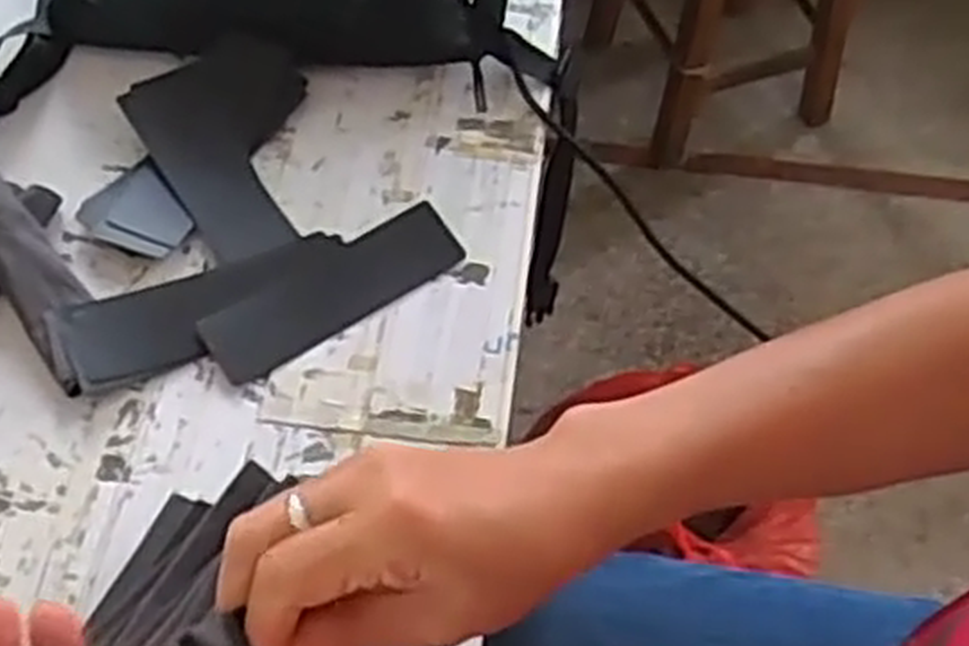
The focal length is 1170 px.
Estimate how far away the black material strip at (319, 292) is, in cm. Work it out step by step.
Edges: (211, 358), (445, 223)
Real size ≈ 15.1 cm
Size in pixels = √((445 − 211)² + (358 − 223)²) = 270 px
Depth = focal length × real size ÷ size in pixels = 1170 × 15.1 ÷ 270 = 65.4 cm
